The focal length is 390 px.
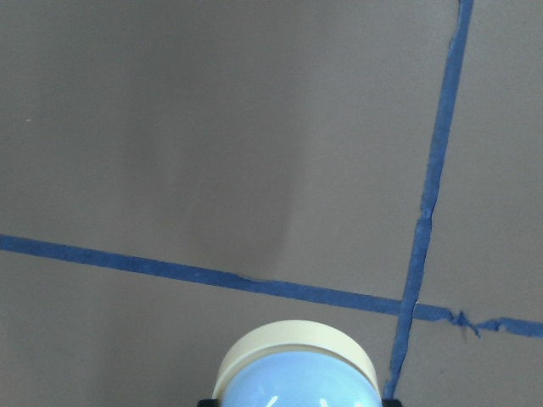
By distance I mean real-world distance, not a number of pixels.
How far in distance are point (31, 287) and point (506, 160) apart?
312 mm

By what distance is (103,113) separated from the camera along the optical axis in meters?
0.25

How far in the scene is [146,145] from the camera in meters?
0.25

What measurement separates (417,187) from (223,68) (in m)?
0.14

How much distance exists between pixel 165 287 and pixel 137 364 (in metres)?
0.06

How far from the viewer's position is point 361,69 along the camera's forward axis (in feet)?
0.79

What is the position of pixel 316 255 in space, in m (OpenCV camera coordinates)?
(0.029, 0.032, 0.250)

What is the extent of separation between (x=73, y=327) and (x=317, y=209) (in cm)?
17.5

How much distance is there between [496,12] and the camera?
0.780ft

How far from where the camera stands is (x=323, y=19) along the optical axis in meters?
0.24

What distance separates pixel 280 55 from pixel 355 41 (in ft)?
0.15

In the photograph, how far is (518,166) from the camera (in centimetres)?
24.5

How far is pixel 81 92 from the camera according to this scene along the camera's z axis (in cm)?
24.6

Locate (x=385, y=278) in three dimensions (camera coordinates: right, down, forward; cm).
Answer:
(7.2, 4.6, 25.0)

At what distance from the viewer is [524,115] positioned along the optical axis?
242 millimetres

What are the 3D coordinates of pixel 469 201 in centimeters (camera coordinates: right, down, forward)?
(12.4, -0.3, 24.7)

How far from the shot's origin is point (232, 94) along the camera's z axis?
244 millimetres

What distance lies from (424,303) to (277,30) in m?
0.19
